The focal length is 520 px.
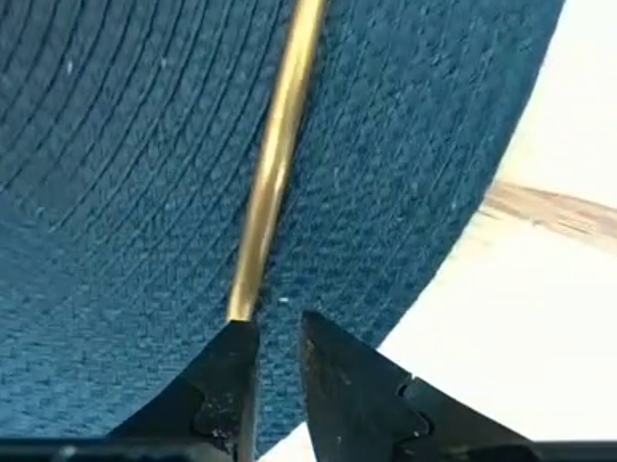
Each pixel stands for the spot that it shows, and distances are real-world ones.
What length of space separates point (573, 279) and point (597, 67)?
47 millimetres

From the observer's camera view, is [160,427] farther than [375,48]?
No

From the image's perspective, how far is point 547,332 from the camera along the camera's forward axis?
131mm

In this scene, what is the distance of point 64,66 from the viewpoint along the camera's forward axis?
0.110m

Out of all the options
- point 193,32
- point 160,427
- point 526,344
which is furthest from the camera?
point 526,344

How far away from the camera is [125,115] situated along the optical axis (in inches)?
4.46

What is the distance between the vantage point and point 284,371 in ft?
0.406

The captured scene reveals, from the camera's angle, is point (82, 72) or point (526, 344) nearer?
point (82, 72)

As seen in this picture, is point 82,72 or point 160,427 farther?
point 82,72

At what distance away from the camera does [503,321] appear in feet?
0.426

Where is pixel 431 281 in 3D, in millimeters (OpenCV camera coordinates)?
(28, 12, 125)

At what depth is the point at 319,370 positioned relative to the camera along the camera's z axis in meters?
0.088

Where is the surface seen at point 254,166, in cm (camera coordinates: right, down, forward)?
(-1.3, -1.5, 11.6)

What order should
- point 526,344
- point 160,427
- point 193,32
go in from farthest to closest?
point 526,344, point 193,32, point 160,427

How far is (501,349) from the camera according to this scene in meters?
0.131

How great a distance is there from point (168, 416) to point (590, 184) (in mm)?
107

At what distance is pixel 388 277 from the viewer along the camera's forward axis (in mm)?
123

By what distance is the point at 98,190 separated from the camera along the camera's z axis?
11.6 centimetres

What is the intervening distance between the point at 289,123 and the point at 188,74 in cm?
2.5

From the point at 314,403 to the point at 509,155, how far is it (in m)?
0.071

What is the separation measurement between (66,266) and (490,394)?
110 millimetres

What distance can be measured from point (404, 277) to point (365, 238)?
1.3 centimetres

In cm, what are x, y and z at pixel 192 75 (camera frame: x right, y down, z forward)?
(-2.6, -3.4, 11.2)
